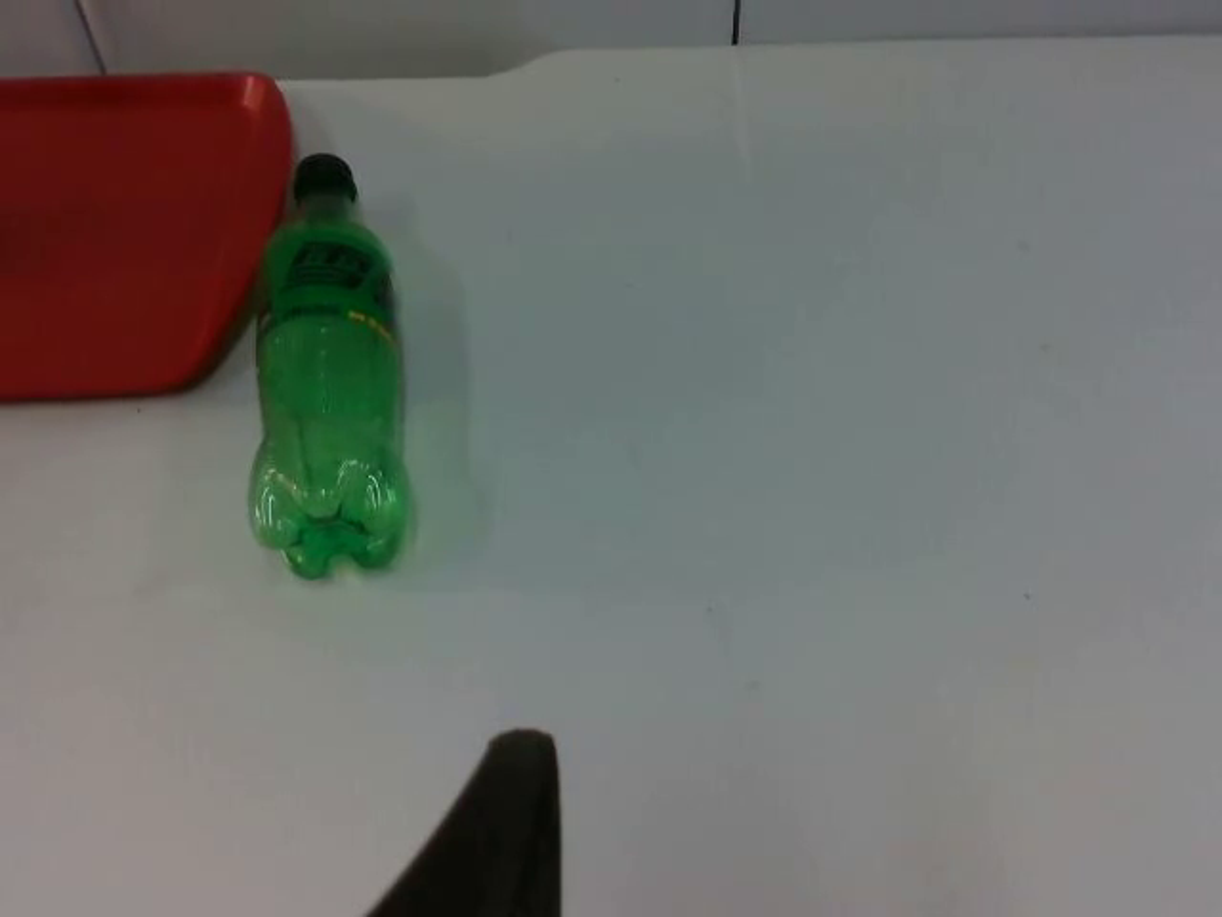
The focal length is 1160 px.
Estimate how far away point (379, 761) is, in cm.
42.3
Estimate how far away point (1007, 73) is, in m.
0.71
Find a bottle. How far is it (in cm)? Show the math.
Position in the image: (329, 478)
Opposite edges: (259, 370), (402, 361)
Size in the image = sqrt((402 - 259)^2 + (370 - 361)^2) = 143 px
Physical size: about 5.9 cm
Distance = focal length * physical size / size in the image = 1160 * 5.9 / 143 = 47.9 cm
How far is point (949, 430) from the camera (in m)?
0.52
